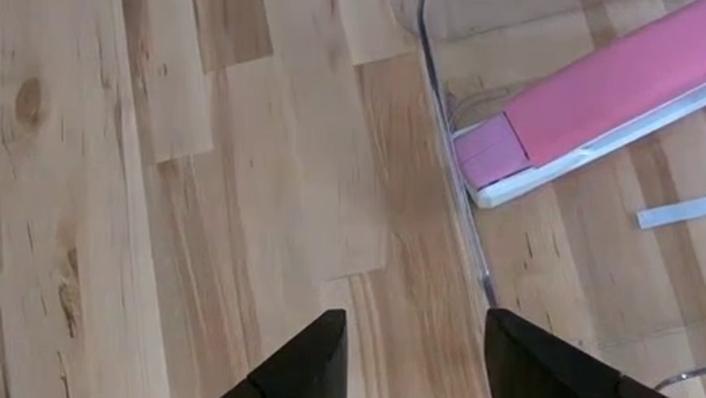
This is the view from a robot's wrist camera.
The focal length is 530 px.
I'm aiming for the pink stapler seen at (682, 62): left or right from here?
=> I'd say right.
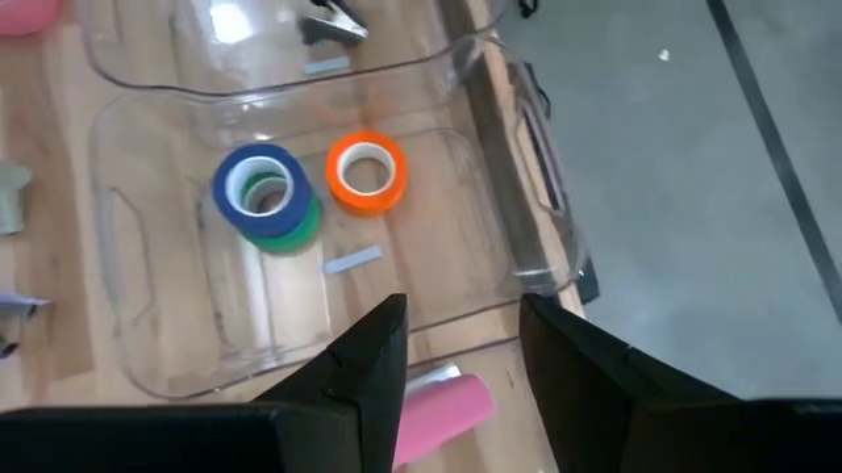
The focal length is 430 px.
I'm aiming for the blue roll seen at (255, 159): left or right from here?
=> I'd say left.
